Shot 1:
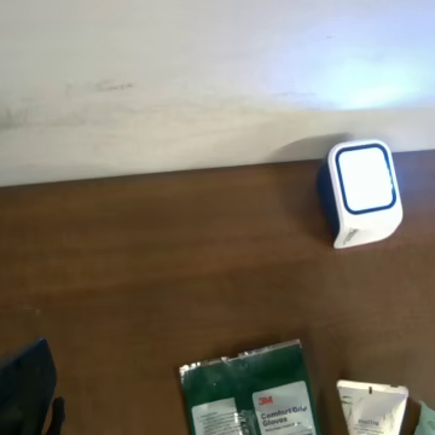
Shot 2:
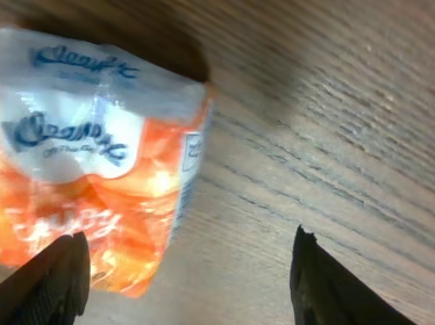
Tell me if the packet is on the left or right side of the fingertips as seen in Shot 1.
Right.
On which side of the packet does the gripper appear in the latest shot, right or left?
Right.
